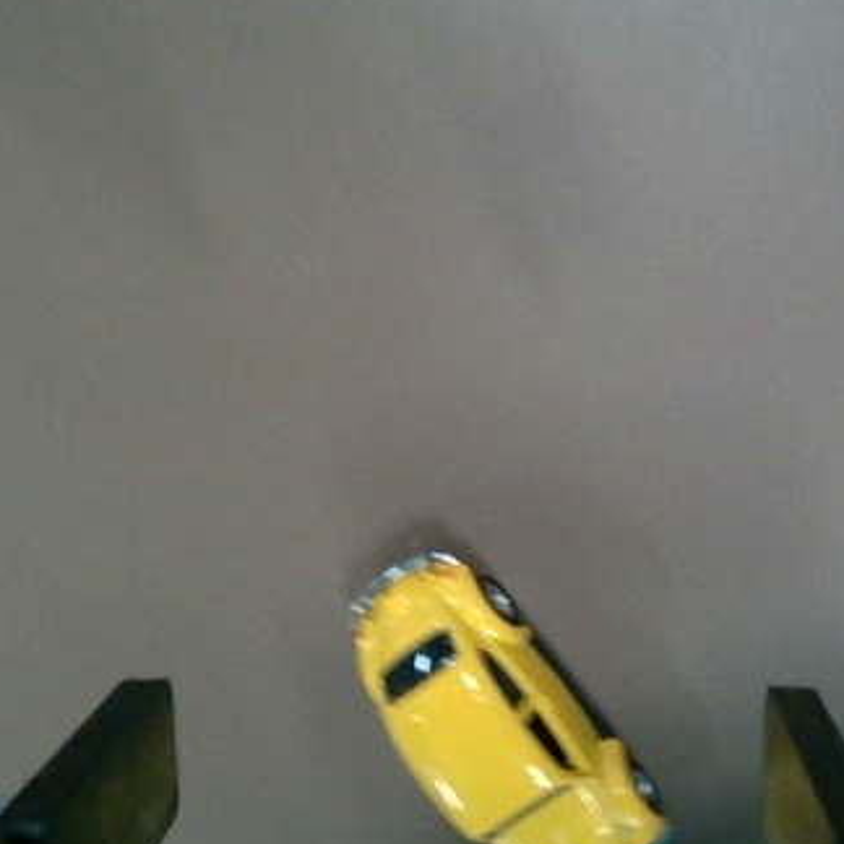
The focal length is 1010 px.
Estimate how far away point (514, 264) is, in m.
0.29
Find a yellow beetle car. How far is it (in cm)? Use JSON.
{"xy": [498, 728], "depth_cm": 27.2}
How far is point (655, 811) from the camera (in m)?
0.29
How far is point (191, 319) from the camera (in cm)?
30.6
